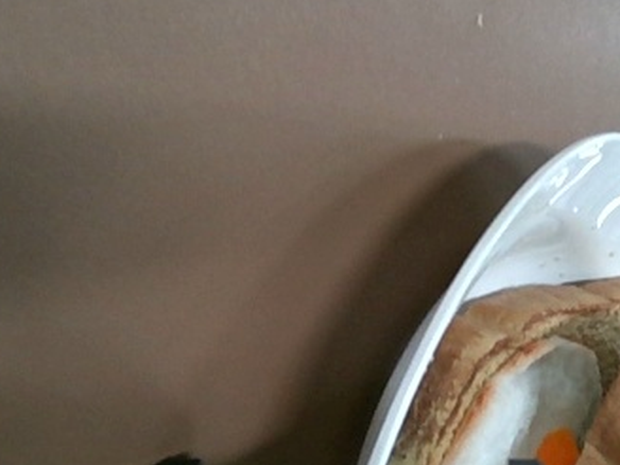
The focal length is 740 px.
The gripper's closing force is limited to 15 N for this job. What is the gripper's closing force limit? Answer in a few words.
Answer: 15 N
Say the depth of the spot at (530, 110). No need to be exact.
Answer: 234 millimetres
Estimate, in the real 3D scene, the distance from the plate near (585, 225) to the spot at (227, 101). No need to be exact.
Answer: 150 millimetres
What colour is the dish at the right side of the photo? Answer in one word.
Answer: White
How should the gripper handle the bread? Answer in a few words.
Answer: Gently, without squashing it
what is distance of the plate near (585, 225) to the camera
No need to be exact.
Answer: 241 millimetres
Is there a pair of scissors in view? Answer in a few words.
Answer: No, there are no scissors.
